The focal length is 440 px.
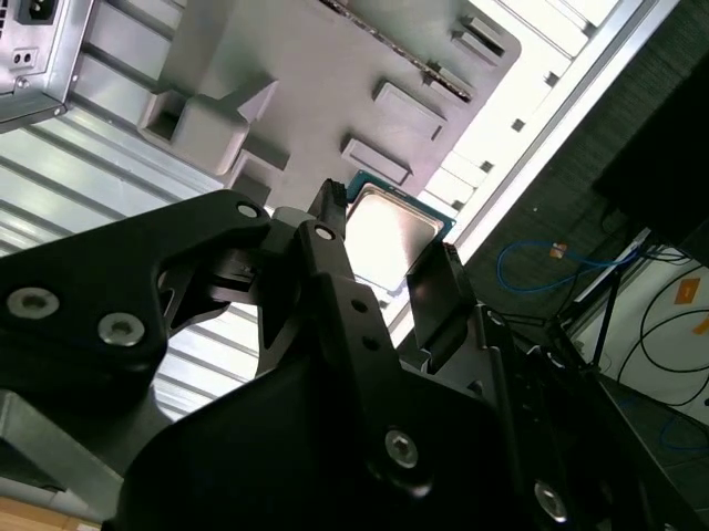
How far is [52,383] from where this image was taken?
61 mm

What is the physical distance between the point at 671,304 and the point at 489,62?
1328 mm

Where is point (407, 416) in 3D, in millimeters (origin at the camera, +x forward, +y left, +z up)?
(71, -9, -25)

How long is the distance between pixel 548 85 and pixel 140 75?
0.310 metres

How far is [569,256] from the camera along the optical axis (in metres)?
1.354

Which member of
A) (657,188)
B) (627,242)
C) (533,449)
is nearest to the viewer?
(533,449)

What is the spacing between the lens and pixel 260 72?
320 millimetres

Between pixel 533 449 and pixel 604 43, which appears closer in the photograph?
pixel 533 449

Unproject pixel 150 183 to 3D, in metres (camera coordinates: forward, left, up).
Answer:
(0.366, 0.171, 0.067)

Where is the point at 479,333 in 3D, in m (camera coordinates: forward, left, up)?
(0.113, -0.033, -0.018)

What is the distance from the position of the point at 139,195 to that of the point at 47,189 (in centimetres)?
7.7

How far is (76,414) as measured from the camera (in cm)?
6.3

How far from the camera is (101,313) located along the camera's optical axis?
0.067 metres

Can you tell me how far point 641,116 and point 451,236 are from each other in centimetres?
107.6

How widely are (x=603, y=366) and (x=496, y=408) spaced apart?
156.6 cm

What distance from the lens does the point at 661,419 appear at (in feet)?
5.532

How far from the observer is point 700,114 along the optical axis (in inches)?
41.31

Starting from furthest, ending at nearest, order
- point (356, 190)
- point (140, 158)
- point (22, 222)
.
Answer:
1. point (22, 222)
2. point (140, 158)
3. point (356, 190)

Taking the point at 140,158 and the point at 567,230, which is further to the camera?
the point at 567,230

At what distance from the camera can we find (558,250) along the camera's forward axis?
4.415 ft

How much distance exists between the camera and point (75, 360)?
0.061m

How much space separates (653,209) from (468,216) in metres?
0.909

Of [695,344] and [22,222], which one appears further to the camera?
[695,344]
